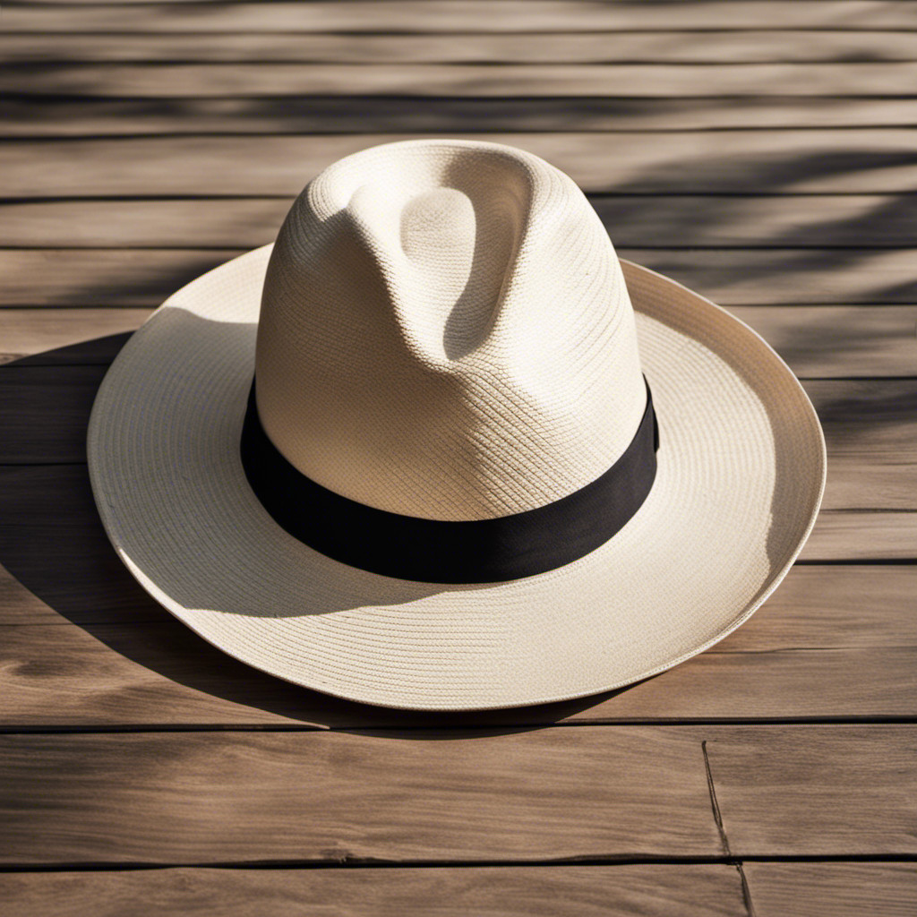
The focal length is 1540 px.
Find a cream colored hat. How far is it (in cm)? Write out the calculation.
Position in the image: (451, 443)
Endpoints: (93, 415), (819, 475)
Span in pixels = √((819 - 93)² + (475 - 415)²) = 728 px
Real span ≈ 30.2 cm
Distance = focal length × real span / span in pixels = 1540 × 30.2 / 728 = 63.9 cm
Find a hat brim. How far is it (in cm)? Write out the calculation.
Position in the image: (434, 625)
Endpoints: (99, 509), (809, 527)
Span in pixels = √((809 - 99)² + (527 - 509)²) = 710 px
Real span ≈ 30.5 cm
Distance = focal length × real span / span in pixels = 1540 × 30.5 / 710 = 66.2 cm
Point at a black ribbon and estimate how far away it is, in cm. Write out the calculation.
Position in the image: (449, 540)
Endpoints: (262, 503), (629, 518)
Span in pixels = √((629 - 262)² + (518 - 503)²) = 367 px
Real span ≈ 15.2 cm
Distance = focal length × real span / span in pixels = 1540 × 15.2 / 367 = 63.8 cm
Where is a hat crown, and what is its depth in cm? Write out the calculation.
Position in the image: (446, 333)
Endpoints: (289, 215), (616, 459)
Span in pixels = √((616 - 289)² + (459 - 215)²) = 408 px
Real span ≈ 16.5 cm
Distance = focal length × real span / span in pixels = 1540 × 16.5 / 408 = 62.3 cm
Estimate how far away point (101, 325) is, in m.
0.82
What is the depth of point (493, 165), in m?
0.67
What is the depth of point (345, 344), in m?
0.61
